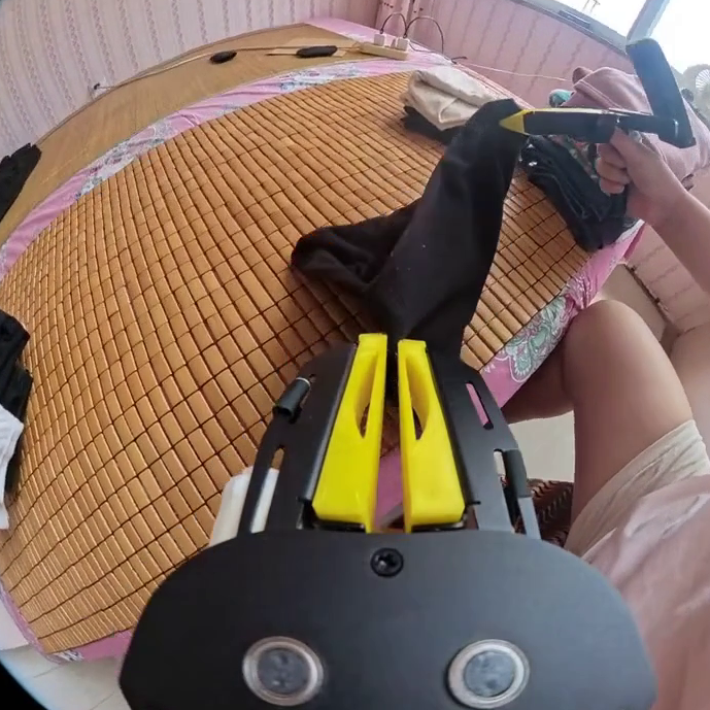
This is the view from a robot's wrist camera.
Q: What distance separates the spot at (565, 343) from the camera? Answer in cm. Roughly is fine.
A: Close to 40 centimeters.
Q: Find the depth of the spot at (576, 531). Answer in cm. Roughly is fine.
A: It's 27 centimeters away.
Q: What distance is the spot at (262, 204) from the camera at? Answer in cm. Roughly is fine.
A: Its depth is about 44 centimeters.
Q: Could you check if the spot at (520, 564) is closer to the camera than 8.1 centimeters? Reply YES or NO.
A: YES
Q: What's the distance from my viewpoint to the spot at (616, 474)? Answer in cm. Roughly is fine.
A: The camera is 24 centimeters from the spot at (616, 474).
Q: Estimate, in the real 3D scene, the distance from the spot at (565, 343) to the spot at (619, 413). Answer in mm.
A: Around 167 millimeters, point to point.
